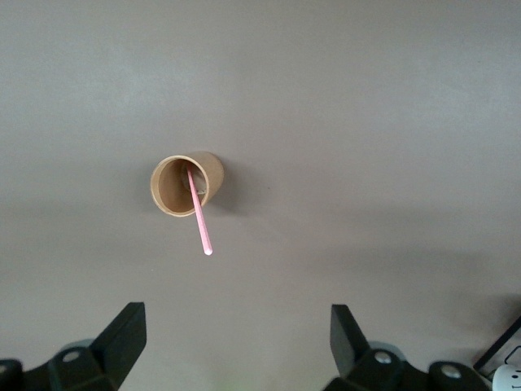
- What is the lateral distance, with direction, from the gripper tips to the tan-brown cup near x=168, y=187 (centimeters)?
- It comes to 12.4 centimeters to the left.
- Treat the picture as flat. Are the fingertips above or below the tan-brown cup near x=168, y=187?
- In the picture, the fingertips are below the tan-brown cup near x=168, y=187.
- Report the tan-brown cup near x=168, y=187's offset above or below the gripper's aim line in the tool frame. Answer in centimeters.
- The up/down move of the end effector in its own frame that lines it up with the tan-brown cup near x=168, y=187 is 3.8 centimeters up.
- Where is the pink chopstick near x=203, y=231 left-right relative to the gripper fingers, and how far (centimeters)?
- 5.9 centimeters to the left to line up with the pink chopstick near x=203, y=231.
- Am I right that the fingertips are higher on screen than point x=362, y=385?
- Yes.
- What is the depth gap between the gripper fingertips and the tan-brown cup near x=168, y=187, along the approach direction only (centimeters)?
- Close to 30.5 centimeters.
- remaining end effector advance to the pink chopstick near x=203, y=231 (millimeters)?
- Something like 225 millimeters.
